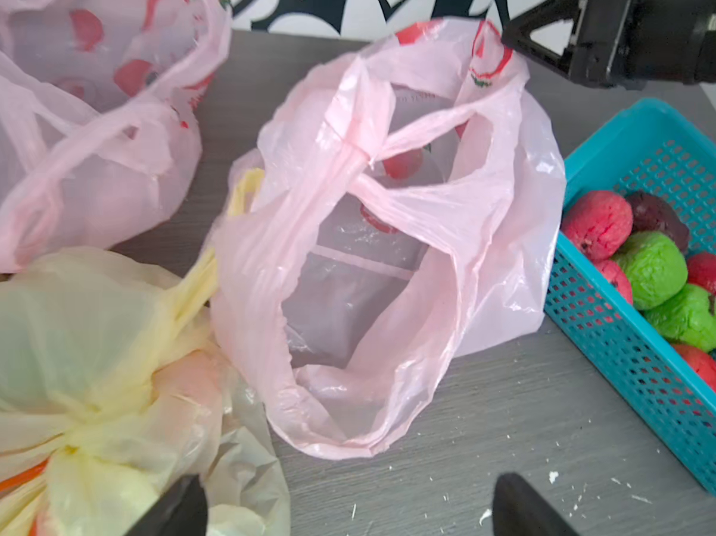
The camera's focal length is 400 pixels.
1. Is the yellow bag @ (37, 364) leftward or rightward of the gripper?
Left
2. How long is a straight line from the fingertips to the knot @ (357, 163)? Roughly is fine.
165 mm
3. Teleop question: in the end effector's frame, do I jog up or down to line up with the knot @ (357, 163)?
Up
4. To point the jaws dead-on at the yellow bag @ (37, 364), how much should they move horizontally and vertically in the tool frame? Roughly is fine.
Left: 144 mm, down: 33 mm
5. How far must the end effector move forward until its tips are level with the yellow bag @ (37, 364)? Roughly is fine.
91 mm
